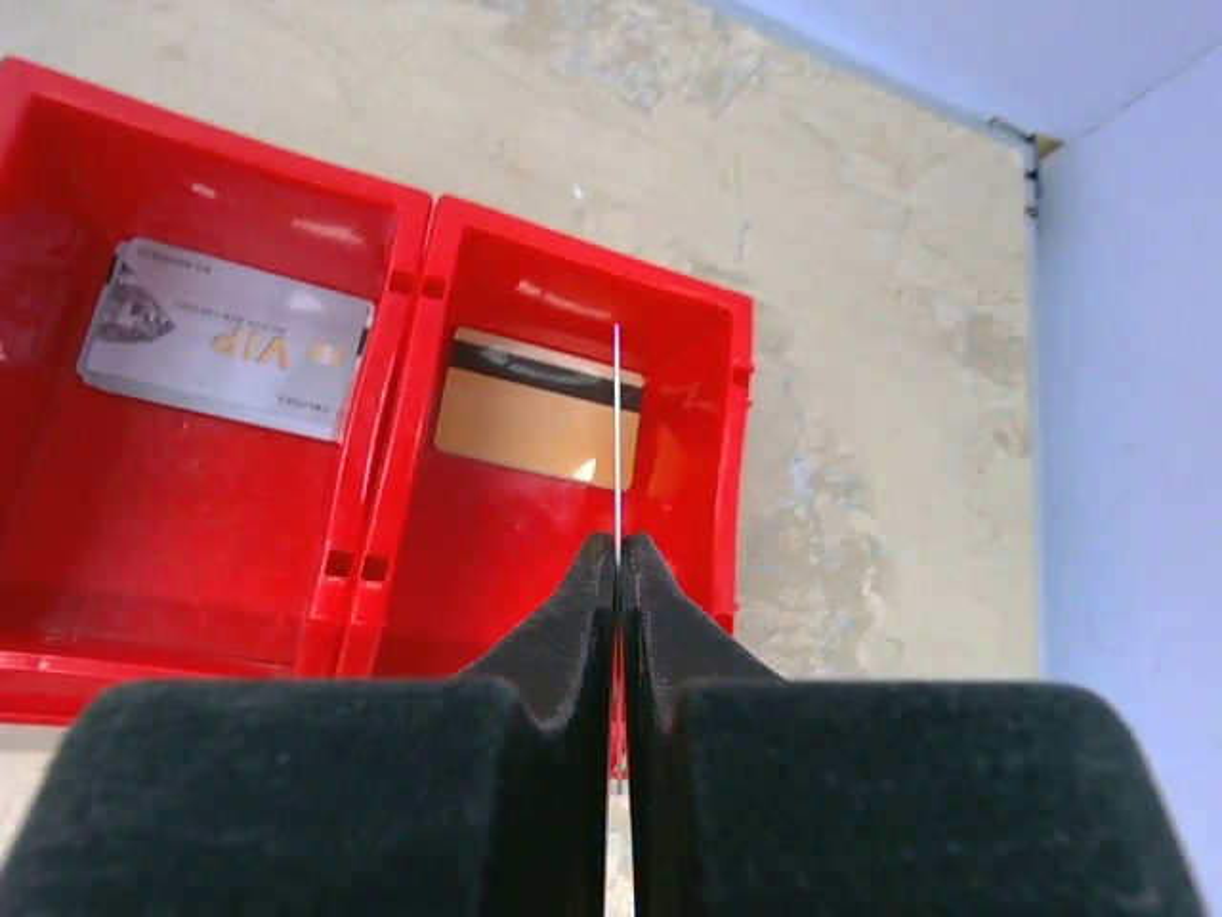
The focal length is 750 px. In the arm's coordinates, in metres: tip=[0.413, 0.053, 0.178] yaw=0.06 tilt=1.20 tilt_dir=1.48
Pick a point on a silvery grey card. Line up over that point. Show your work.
Silvery grey card: at (197, 333)
Spot straight below the gripper: (477, 615)
Offset right in the picture: about -0.109 m
Offset up in the picture: about 0.098 m
Picture right, in the arm's axes = (cos(yaw), sin(yaw)) = (cos(0.06), sin(0.06)) = (0.998, 0.060)
Picture up, in the arm's axes = (-sin(yaw), cos(yaw)) = (-0.060, 0.998)
Move = offset right * picture right + offset up * picture up = -0.109 * (0.998, 0.060) + 0.098 * (-0.060, 0.998) = (-0.115, 0.091) m
Target = tip + move = (0.413, 0.053) + (-0.115, 0.091) = (0.298, 0.144) m
Length of the move = sqrt((-0.115)^2 + 0.091^2) = 0.147 m
Lined up to begin with (within 0.02 m)? 0.147 >= 0.02, so no
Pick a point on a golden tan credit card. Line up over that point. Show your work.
Golden tan credit card: at (524, 405)
Spot straight below the gripper: (477, 615)
Offset right in the picture: about 0.014 m
Offset up in the picture: about 0.085 m
Picture right, in the arm's axes = (cos(yaw), sin(yaw)) = (cos(0.06), sin(0.06)) = (0.998, 0.060)
Picture up, in the arm's axes = (-sin(yaw), cos(yaw)) = (-0.060, 0.998)
Move = offset right * picture right + offset up * picture up = 0.014 * (0.998, 0.060) + 0.085 * (-0.060, 0.998) = (0.009, 0.086) m
Target = tip + move = (0.413, 0.053) + (0.009, 0.086) = (0.422, 0.139) m
Length of the move = sqrt(0.009^2 + 0.086^2) = 0.086 m
Lined up to begin with (within 0.02 m)? 0.086 >= 0.02, so no
